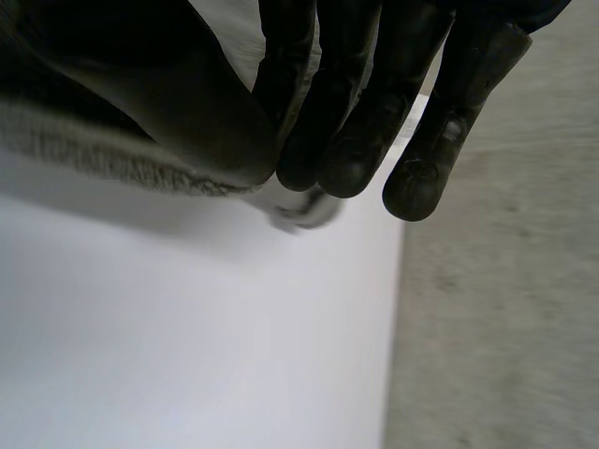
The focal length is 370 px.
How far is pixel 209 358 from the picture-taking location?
8.85 inches

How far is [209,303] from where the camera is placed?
23.0cm

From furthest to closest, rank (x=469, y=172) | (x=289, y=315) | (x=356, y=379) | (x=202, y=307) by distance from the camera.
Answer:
(x=469, y=172), (x=356, y=379), (x=289, y=315), (x=202, y=307)

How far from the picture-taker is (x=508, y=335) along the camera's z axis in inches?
18.76

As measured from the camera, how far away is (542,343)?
0.456 m

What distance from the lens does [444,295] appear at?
52.9cm

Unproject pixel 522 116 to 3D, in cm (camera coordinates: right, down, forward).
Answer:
(33.4, -15.5, 53.8)

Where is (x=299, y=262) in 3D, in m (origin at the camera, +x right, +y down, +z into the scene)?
(0.002, 0.036, 0.324)

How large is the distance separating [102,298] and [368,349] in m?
0.370

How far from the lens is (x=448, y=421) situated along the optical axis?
485 millimetres

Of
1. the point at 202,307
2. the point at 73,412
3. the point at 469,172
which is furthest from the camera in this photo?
the point at 469,172

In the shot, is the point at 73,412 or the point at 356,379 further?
the point at 356,379

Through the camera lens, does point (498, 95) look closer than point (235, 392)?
No

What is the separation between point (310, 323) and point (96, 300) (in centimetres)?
20.1

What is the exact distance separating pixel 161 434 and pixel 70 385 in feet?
0.195

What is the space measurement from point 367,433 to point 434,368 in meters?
0.131

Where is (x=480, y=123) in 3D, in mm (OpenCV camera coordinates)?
(285, -152, 567)

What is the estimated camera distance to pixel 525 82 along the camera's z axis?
0.549 meters

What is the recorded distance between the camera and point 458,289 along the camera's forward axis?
52.2 centimetres

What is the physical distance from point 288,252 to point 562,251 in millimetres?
384

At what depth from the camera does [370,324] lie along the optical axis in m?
0.475

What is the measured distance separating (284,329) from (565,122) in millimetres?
493

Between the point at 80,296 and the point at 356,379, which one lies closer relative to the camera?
the point at 80,296
